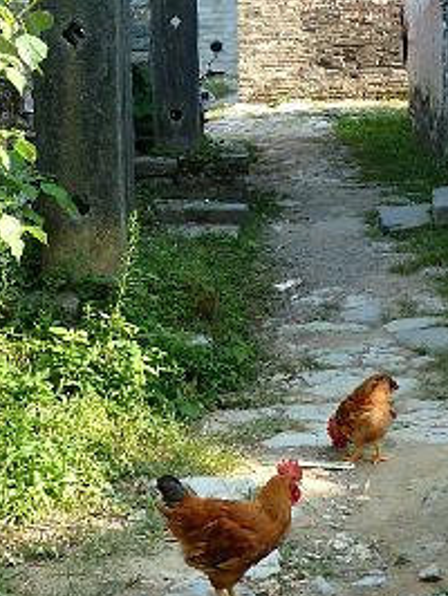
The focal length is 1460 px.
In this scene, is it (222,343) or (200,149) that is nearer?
(222,343)

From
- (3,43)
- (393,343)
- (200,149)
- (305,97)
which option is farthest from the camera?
(305,97)

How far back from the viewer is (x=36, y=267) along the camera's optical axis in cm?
778

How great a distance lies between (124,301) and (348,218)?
17.3 ft

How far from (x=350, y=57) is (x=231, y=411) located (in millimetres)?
19519

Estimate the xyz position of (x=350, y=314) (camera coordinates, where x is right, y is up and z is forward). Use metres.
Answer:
(0.78, -0.10, 9.03)

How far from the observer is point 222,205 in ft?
39.8

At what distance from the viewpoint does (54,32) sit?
24.8 ft

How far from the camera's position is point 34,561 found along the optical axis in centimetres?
535

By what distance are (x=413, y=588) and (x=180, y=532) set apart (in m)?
0.88

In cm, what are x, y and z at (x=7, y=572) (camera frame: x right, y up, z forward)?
(-77, -97, 523)

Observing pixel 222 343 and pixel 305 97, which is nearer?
pixel 222 343

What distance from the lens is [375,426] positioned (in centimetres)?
628

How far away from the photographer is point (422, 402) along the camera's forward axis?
23.7 ft

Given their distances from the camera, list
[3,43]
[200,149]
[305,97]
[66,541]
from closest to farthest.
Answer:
[66,541] → [3,43] → [200,149] → [305,97]

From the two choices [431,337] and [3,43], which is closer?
[3,43]

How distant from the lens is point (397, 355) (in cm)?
807

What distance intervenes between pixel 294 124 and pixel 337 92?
15.4ft

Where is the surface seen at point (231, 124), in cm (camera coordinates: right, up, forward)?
(12, 262, 2192)

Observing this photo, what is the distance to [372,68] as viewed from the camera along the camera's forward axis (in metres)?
26.0

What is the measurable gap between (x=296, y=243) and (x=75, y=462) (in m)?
5.62

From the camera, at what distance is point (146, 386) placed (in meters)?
7.02

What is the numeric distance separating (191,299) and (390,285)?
2149 mm
